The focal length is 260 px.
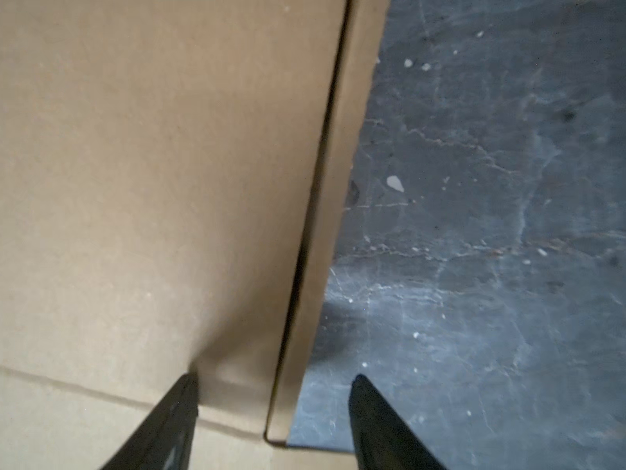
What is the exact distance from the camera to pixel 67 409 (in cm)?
9.0

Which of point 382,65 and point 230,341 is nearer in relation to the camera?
point 230,341

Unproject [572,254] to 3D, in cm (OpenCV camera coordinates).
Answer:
(11.9, 0.9, 14.2)

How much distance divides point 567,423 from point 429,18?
20.4cm

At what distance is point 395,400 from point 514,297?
7.9 cm

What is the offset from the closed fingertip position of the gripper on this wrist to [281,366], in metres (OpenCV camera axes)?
(0.002, -0.004, 0.007)

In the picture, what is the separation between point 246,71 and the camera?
7.2cm

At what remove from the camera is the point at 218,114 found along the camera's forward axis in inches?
2.91

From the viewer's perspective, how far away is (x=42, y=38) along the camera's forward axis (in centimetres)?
6.3

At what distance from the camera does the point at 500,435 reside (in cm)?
16.3

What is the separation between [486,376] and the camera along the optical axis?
6.09 inches

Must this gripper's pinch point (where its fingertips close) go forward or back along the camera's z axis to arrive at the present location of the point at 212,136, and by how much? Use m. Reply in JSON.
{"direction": "back", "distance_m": 0.017}

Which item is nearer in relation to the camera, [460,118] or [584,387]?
[460,118]

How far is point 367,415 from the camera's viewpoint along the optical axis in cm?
8.2

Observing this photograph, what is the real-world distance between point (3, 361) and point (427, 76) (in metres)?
0.199

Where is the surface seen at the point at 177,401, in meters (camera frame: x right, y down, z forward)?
(-0.039, 0.045, 0.071)

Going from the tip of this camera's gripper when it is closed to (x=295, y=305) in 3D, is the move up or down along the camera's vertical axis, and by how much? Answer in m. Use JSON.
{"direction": "up", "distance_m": 0.026}

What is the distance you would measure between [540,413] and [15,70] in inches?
10.37

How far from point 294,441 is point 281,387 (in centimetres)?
8.3

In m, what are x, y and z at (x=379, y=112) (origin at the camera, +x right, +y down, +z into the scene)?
(0.028, -0.051, 0.122)

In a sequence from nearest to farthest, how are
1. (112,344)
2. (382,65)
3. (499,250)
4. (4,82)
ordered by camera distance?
(4,82) → (112,344) → (382,65) → (499,250)

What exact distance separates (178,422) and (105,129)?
82 millimetres

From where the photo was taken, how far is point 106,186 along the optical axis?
0.244ft

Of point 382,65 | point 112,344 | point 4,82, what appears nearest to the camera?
point 4,82

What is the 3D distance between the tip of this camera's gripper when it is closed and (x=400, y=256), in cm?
8.3

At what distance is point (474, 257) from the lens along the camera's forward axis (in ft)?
0.459

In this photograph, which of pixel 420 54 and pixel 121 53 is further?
pixel 420 54
